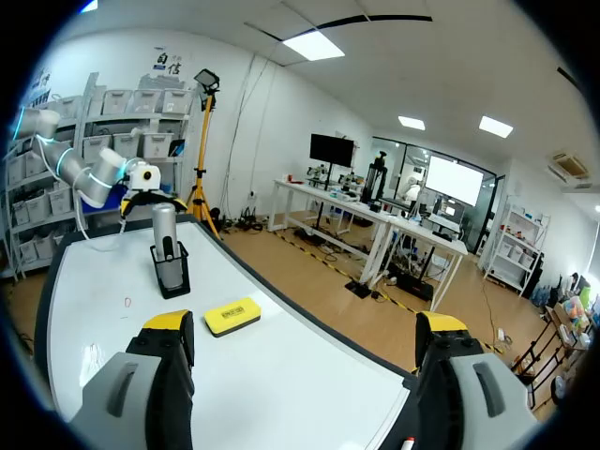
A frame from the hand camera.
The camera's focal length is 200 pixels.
The z-distance from the camera to point (419, 202) is 2.0 m.
In camera coordinates, the eraser seen at (231, 316) has a depth of 0.3 m.
Judging by eye, point (286, 285) is 1.7 m from the camera.
Taking depth into account, point (311, 354) and point (270, 145) are 3.1 m apart.
For point (354, 144) versus point (311, 354), the deeper object is point (354, 144).
